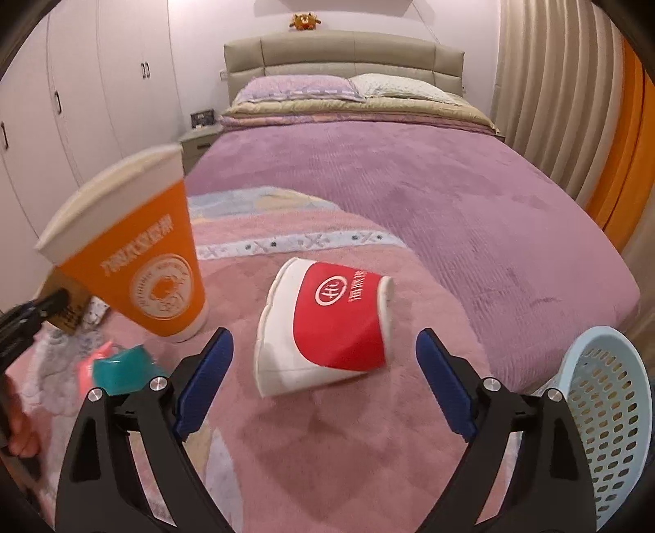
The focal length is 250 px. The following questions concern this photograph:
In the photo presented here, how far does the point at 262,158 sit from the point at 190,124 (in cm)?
155.3

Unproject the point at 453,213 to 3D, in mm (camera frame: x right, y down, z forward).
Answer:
(322, -135, 575)

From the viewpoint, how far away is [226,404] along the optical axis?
0.410ft

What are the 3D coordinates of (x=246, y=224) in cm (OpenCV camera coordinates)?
(-7.6, -4.0, 22.9)

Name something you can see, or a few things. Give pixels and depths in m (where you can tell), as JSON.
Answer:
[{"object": "pale blue plastic basket", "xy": [606, 414]}, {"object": "pink wrapper", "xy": [85, 364]}, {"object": "purple plush bedspread", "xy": [409, 180], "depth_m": 0.690}, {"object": "teal wrapper", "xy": [118, 368]}, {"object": "tall orange paper cup", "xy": [135, 263], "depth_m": 0.103}, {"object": "padded beige headboard", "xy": [344, 53], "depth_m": 1.328}]

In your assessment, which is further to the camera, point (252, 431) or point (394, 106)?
point (394, 106)

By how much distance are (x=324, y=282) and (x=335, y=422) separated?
7.9 centimetres

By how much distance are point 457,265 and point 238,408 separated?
0.46 metres

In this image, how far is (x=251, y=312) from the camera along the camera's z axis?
16.6 cm

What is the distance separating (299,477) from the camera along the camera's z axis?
98 millimetres

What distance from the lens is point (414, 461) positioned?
0.327 feet

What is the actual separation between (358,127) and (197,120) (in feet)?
4.89

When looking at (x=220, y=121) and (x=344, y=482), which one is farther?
(x=220, y=121)

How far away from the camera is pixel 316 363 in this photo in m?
0.12

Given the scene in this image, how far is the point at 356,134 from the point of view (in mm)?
1006

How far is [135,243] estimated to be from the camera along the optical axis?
0.10 metres

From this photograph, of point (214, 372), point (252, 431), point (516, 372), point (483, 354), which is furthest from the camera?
point (516, 372)

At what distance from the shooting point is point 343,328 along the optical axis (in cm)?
11.6
